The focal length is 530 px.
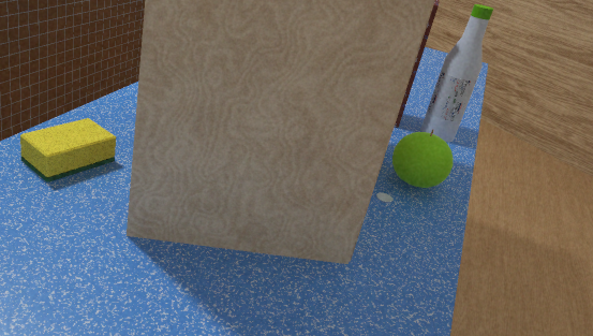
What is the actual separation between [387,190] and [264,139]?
11.98 inches

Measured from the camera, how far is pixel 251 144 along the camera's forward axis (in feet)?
1.68

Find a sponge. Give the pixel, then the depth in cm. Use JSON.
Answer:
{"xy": [67, 148], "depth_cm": 60.5}

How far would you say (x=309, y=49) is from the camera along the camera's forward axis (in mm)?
472

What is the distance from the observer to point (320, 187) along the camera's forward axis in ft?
1.79

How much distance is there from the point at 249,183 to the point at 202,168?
0.05m

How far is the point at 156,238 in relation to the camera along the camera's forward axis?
1.828ft

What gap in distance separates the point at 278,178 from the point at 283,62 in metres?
0.12

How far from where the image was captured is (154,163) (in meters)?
0.51

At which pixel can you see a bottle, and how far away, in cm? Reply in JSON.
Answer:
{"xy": [458, 78], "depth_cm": 91.2}

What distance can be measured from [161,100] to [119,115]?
344 mm

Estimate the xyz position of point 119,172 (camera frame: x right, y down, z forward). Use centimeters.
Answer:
(-22.4, 0.6, 65.4)

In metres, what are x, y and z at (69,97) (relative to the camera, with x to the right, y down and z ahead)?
(-0.446, -0.139, 0.997)

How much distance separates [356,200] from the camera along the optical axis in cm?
55.6

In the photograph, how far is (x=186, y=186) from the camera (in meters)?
0.53

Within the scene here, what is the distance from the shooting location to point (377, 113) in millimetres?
510
